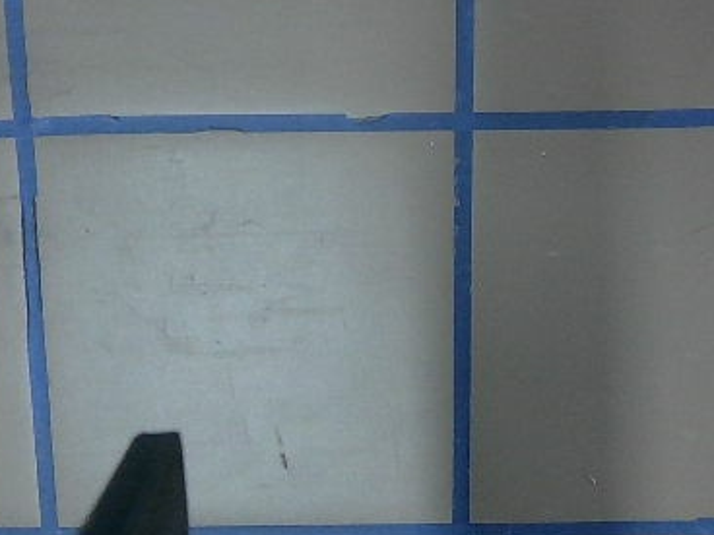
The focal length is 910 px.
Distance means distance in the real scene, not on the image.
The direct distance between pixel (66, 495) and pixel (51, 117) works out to 9 inches.
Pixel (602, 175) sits 19 inches from the camera.
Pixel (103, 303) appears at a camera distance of 20 inches.
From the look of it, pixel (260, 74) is 19 inches from the camera.
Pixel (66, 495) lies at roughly 21 inches from the camera.
